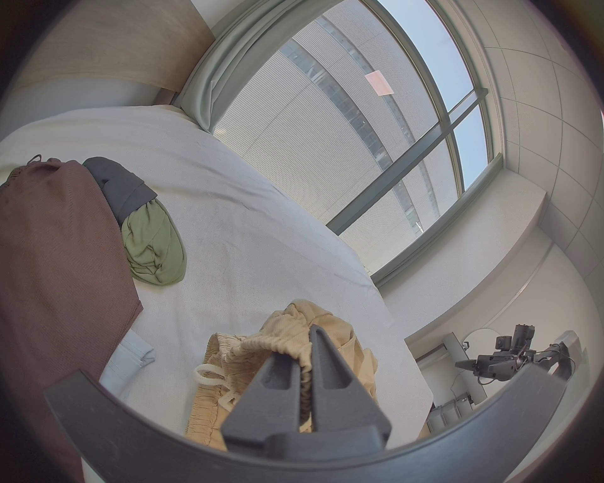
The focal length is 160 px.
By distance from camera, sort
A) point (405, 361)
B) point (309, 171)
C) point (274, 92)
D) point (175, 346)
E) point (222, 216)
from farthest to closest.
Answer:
1. point (309, 171)
2. point (274, 92)
3. point (405, 361)
4. point (222, 216)
5. point (175, 346)

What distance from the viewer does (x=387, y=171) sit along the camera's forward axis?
134.1 centimetres

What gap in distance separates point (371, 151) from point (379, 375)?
150.2 cm

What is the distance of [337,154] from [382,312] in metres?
1.19

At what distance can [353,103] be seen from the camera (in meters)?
0.95

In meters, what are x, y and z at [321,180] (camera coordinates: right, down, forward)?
(0.161, -0.507, 1.307)

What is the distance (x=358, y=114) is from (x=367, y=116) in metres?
0.08

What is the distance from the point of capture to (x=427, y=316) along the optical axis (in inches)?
56.98

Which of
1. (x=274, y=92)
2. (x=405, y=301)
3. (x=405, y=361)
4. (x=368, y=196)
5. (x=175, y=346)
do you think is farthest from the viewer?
(x=405, y=301)

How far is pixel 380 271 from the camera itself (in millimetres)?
1895

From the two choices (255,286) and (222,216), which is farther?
(222,216)

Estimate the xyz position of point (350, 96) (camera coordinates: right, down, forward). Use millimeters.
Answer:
(352, -1064, 915)

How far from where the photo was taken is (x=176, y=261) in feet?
0.68

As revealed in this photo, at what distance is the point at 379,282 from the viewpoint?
192.8cm

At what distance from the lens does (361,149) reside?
120.0 centimetres

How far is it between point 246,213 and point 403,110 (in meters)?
1.56

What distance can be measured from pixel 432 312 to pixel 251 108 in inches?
98.57

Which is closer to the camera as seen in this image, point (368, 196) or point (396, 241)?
point (368, 196)

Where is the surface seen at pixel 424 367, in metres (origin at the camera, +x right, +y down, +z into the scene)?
(1.713, 1.757, 1.570)

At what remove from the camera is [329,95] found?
89.4 cm

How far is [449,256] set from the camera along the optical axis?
1.51 m

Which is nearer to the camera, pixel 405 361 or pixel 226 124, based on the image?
pixel 405 361

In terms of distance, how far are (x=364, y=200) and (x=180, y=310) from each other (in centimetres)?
150.6
